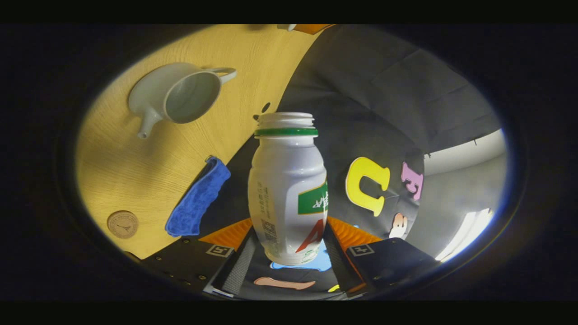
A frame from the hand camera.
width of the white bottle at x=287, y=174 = 5.2 cm
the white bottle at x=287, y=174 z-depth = 8.2 cm
